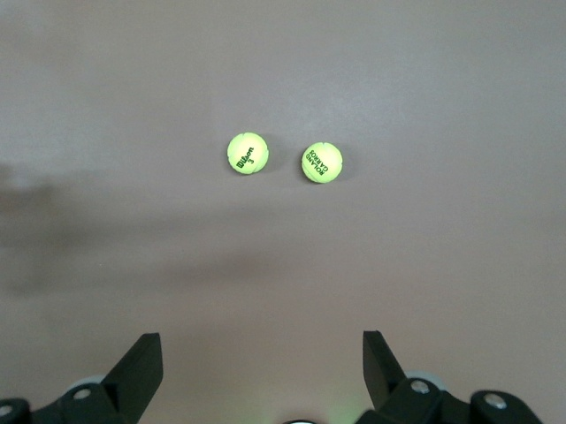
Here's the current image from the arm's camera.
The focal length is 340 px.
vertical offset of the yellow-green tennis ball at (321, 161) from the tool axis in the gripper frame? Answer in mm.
up by 98 millimeters
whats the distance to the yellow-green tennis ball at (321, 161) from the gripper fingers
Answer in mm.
420 millimeters
